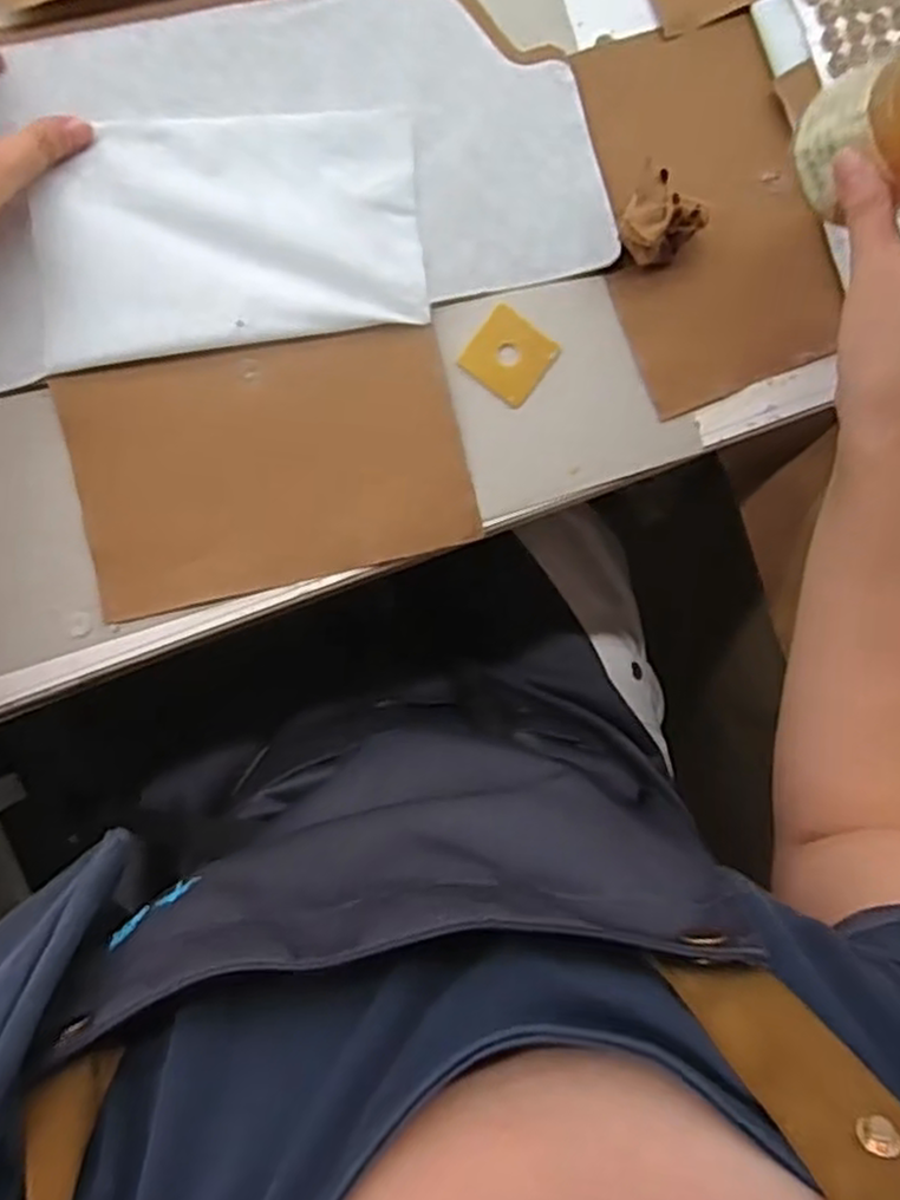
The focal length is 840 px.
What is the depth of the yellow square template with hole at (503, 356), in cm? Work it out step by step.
Endpoints: (475, 332), (540, 383)
True size ≈ 4.6 cm
Apparent size = √((540 - 475)² + (383 - 332)²) = 83 px
Depth = focal length × true size / apparent size = 840 × 4.6 / 83 = 46.6 cm
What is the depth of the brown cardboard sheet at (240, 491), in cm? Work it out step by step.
Endpoints: (78, 503), (456, 418)
True size ≈ 20.8 cm
Apparent size = √((456 - 78)² + (503 - 418)²) = 387 px
Depth = focal length × true size / apparent size = 840 × 20.8 / 387 = 45.1 cm
